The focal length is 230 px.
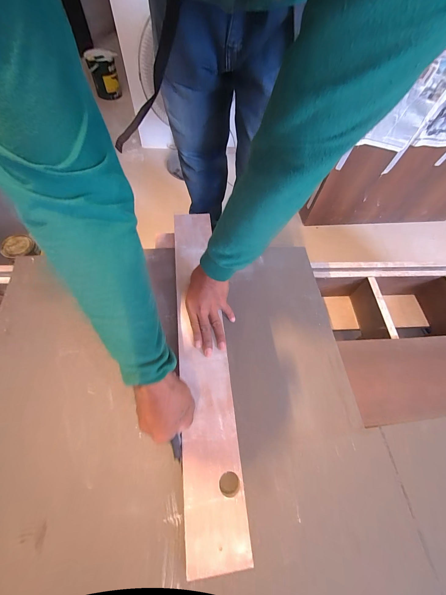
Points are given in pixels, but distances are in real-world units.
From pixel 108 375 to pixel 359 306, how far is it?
0.71 meters

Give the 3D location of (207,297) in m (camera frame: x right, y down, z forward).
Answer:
(-0.031, 0.000, 0.463)

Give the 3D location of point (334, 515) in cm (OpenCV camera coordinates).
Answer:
(19.1, 37.5, 40.2)

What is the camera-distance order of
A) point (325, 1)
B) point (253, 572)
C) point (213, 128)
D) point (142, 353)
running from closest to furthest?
1. point (325, 1)
2. point (142, 353)
3. point (253, 572)
4. point (213, 128)

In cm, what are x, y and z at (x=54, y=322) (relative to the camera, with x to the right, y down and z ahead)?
(-37.8, 5.5, 52.6)

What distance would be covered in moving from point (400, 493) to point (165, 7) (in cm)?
90.1

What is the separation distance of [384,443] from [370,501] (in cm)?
10.6

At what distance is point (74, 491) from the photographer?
0.39 m

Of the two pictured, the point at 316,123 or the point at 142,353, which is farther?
the point at 142,353

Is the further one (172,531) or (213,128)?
(213,128)

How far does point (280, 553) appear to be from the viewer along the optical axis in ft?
1.19

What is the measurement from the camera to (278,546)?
0.37 m

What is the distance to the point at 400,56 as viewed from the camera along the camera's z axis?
0.476 ft

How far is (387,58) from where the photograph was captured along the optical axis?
0.15m

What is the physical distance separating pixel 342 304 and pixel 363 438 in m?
0.43

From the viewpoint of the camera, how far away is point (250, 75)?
0.41 metres

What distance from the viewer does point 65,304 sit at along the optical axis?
1.766 feet

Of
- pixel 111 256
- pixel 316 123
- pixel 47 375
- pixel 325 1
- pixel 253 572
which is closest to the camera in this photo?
pixel 325 1

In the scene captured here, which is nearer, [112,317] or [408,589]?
[112,317]

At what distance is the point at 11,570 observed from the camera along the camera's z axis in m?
0.34

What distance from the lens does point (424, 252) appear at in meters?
1.23

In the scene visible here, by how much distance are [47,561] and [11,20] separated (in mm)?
607

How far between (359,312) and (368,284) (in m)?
0.10
